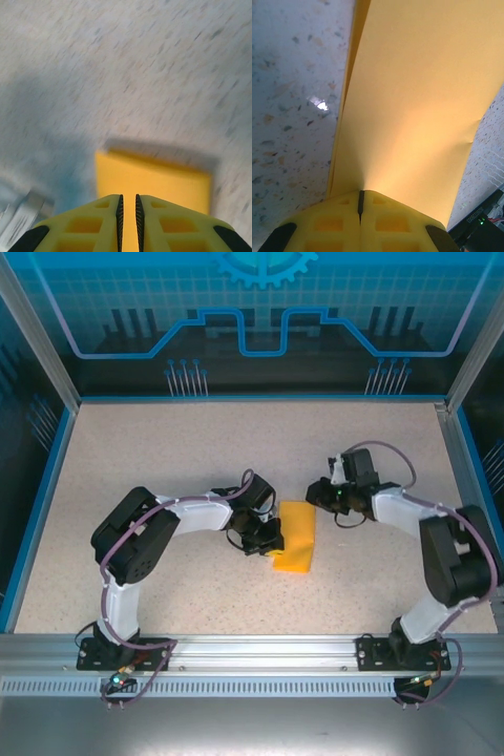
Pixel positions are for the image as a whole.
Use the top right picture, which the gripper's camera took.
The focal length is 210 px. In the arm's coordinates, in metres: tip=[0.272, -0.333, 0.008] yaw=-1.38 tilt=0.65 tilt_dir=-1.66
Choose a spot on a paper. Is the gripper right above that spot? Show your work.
Paper: at (425, 94)
Going straight down, the gripper lands at: (358, 198)
Gap right in the picture ~ 0.032 m
Gap up in the picture ~ 0.044 m
Picture right, in the arm's axes = (cos(yaw), sin(yaw)) = (cos(-1.38), sin(-1.38)) = (0.190, -0.982)
Picture up, in the arm's axes = (-sin(yaw), cos(yaw)) = (0.982, 0.190)
Move = gap right * picture right + gap up * picture up = 0.032 * (0.190, -0.982) + 0.044 * (0.982, 0.190) = (0.049, -0.023) m
Goal = tip + move = (0.272, -0.333) + (0.049, -0.023) = (0.321, -0.356) m
Distance to move = sqrt(0.049**2 + (-0.023)**2) = 0.054 m
Lined up (within 0.02 m)? 0.054 >= 0.02, so no
